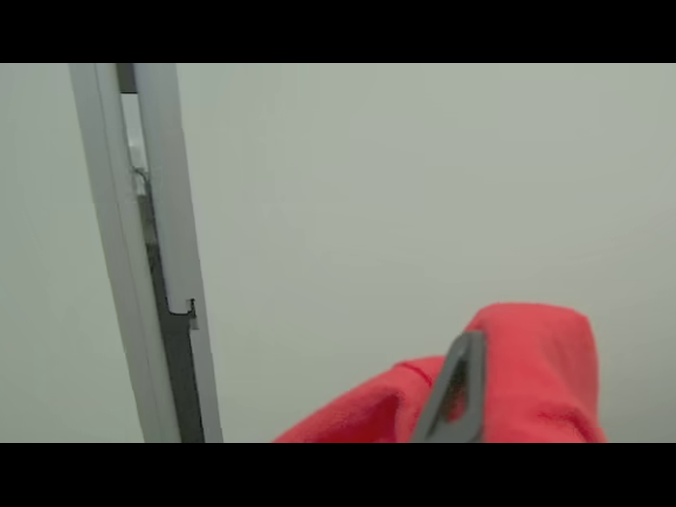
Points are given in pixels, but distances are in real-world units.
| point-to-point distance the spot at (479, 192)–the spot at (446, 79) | 5.0 inches |
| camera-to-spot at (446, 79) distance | 23.5 inches |
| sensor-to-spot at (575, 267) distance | 27.8 inches |
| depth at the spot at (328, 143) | 23.4 inches |
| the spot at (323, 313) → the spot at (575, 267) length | 13.0 inches |
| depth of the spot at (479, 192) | 25.4 inches |
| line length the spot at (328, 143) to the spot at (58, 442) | 15.5 inches |
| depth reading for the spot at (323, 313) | 25.7 inches |
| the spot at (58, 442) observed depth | 24.4 inches |
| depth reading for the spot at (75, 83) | 21.4 inches |
